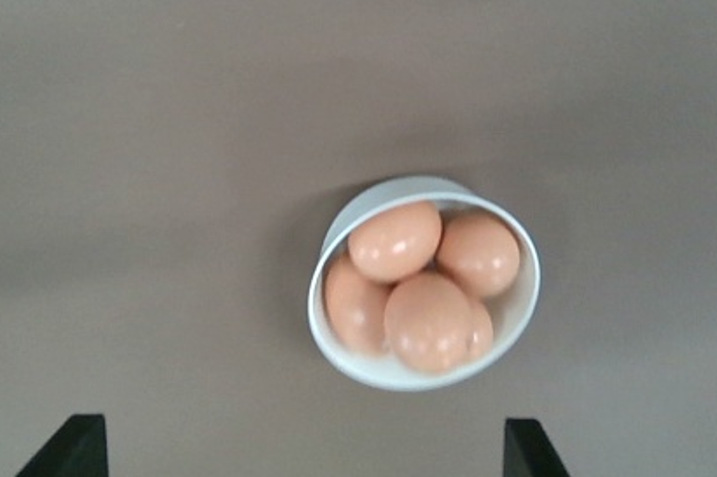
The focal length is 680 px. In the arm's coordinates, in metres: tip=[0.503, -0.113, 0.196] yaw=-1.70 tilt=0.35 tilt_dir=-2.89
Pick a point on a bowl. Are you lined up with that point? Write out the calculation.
Bowl: at (513, 310)
Spot straight below the gripper: (277, 141)
Offset right in the image ≈ 0.115 m
Offset up in the image ≈ -0.084 m
Image right, in the arm's axes = (cos(yaw), sin(yaw)) = (cos(-1.70), sin(-1.70)) = (-0.129, -0.992)
Image up, in the arm's axes = (-sin(yaw), cos(yaw)) = (0.992, -0.129)
Move = offset right * image right + offset up * image up = 0.115 * (-0.129, -0.992) + (-0.084) * (0.992, -0.129) = (-0.098, -0.103) m
Goal = tip + move = (0.503, -0.113) + (-0.098, -0.103) = (0.405, -0.216) m
Length of the move = sqrt((-0.098)^2 + (-0.103)^2) = 0.142 m
Lined up (within 0.02 m)? 0.142 >= 0.02, so no
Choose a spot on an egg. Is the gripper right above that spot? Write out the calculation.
Egg: at (392, 245)
Spot straight below the gripper: (277, 141)
Offset right in the image ≈ 0.049 m
Offset up in the image ≈ -0.036 m
Image right, in the arm's axes = (cos(yaw), sin(yaw)) = (cos(-1.70), sin(-1.70)) = (-0.129, -0.992)
Image up, in the arm's axes = (-sin(yaw), cos(yaw)) = (0.992, -0.129)
Move = offset right * image right + offset up * image up = 0.049 * (-0.129, -0.992) + (-0.036) * (0.992, -0.129) = (-0.042, -0.044) m
Goal = tip + move = (0.503, -0.113) + (-0.042, -0.044) = (0.461, -0.157) m
Length of the move = sqrt((-0.042)^2 + (-0.044)^2) = 0.061 m
Lined up (within 0.02 m)? 0.061 >= 0.02, so no
